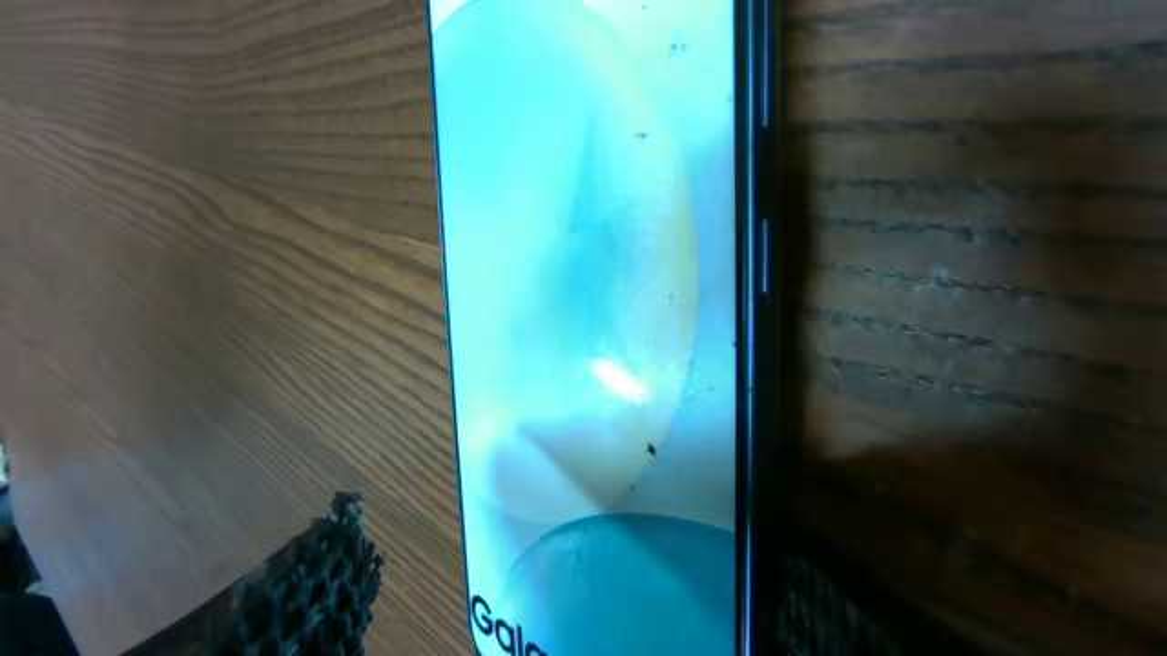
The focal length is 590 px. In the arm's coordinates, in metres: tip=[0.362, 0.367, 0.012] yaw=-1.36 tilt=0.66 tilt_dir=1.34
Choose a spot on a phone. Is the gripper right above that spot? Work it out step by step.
Phone: pixel (602, 93)
Where the gripper would land: (621, 509)
Error right in the picture ~ -0.003 m
Error up in the picture ~ 0.071 m
Picture right, in the arm's axes = (cos(yaw), sin(yaw)) = (cos(-1.36), sin(-1.36)) = (0.209, -0.978)
Picture up, in the arm's axes = (-sin(yaw), cos(yaw)) = (0.978, 0.209)
Move = error right * picture right + error up * picture up = -0.003 * (0.209, -0.978) + 0.071 * (0.978, 0.209) = (0.069, 0.018) m
Target = tip + move = (0.362, 0.367) + (0.069, 0.018) = (0.431, 0.385) m
Length of the move = sqrt(0.069**2 + 0.018**2) = 0.071 m
Lined up (within 0.02 m)? 0.071 >= 0.02, so no
